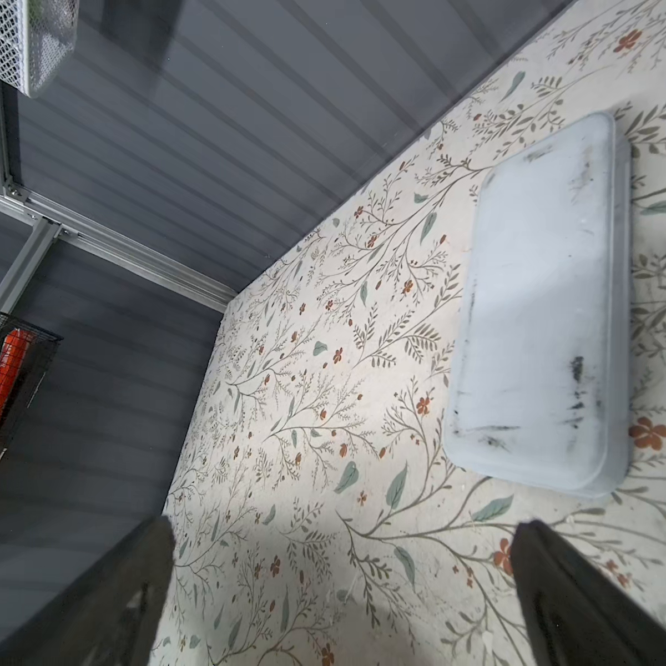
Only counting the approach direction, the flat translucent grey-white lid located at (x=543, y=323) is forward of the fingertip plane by 114 millimeters.
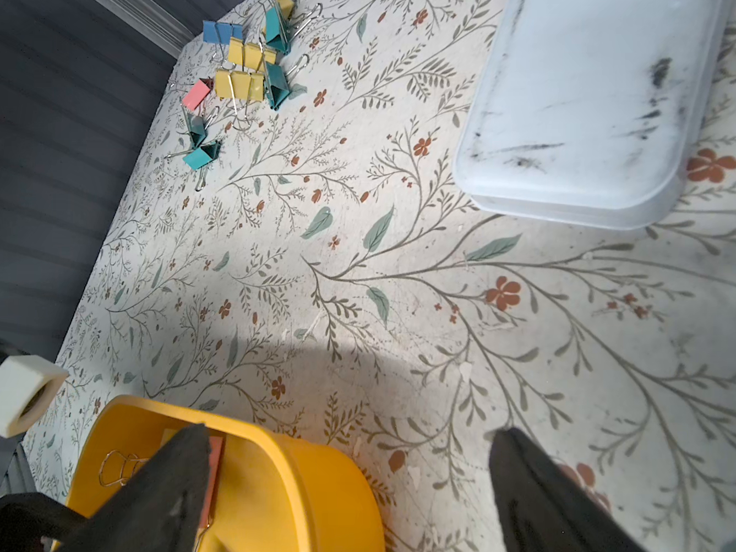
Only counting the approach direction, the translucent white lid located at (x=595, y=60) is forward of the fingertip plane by 106 millimeters.
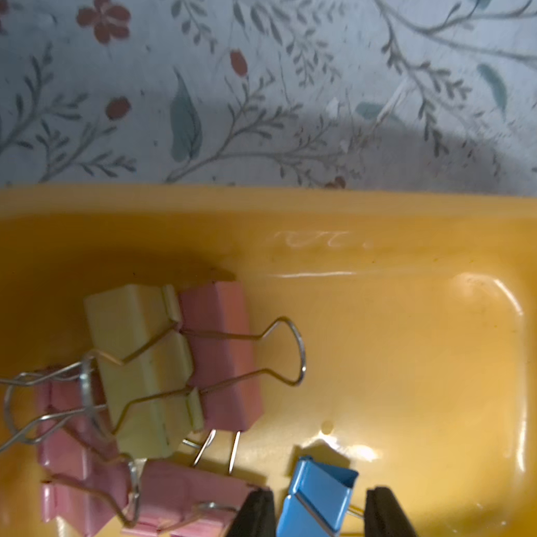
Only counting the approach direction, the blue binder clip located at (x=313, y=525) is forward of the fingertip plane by 30 millimeters.
